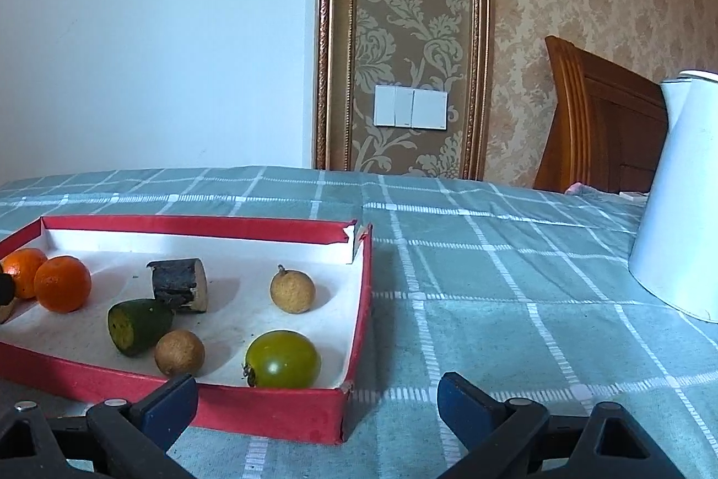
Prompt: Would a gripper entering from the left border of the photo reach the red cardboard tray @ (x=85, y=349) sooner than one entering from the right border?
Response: yes

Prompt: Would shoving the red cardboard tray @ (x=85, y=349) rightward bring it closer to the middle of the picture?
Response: yes

